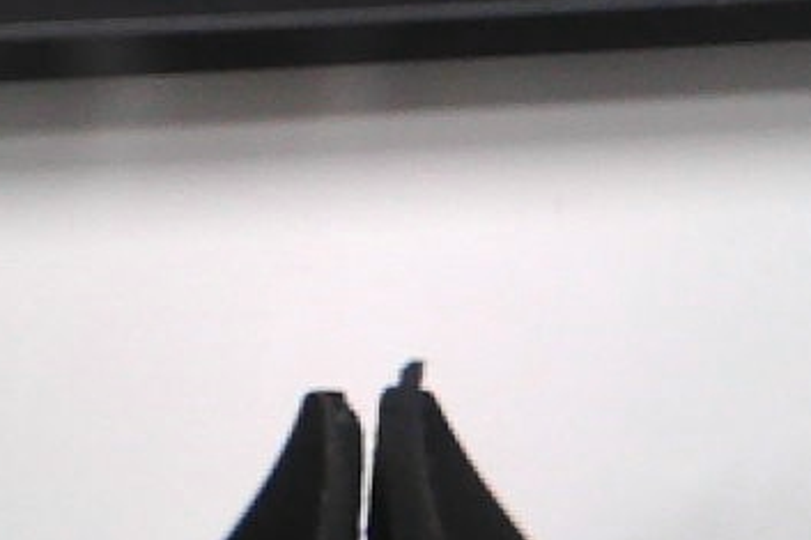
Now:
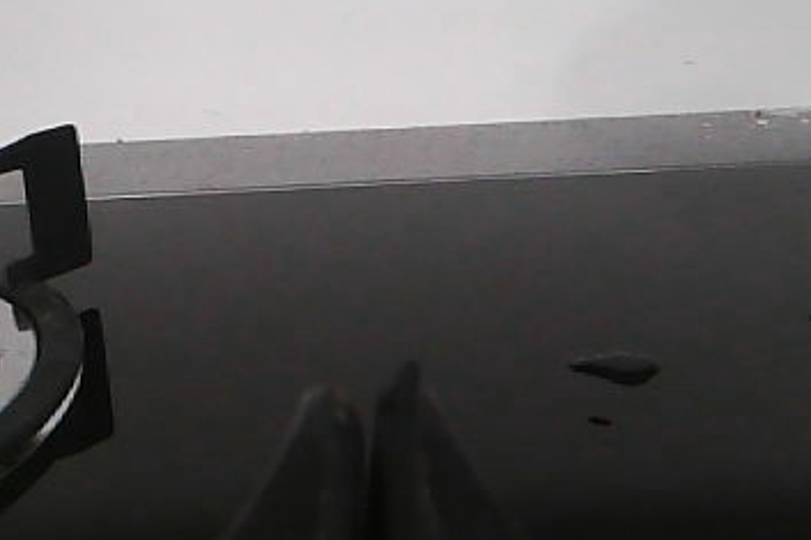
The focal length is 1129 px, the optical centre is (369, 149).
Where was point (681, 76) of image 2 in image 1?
out of view
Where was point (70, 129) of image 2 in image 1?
out of view
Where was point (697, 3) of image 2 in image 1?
[712, 529]
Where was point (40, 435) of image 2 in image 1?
out of view
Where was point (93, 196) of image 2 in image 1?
out of view
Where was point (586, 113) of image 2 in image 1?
out of view
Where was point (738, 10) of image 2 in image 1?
[753, 535]
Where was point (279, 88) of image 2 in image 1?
out of view
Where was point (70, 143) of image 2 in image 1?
out of view
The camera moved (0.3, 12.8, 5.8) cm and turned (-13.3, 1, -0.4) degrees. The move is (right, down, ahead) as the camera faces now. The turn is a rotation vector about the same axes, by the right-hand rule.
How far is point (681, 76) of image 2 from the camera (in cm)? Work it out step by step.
Same point in image 1: out of view, so can't triangulate
Estimated depth ≈ 57.2 cm
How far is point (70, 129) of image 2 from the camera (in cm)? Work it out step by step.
Same point in image 1: out of view, so can't triangulate
Estimated depth ≈ 37.8 cm
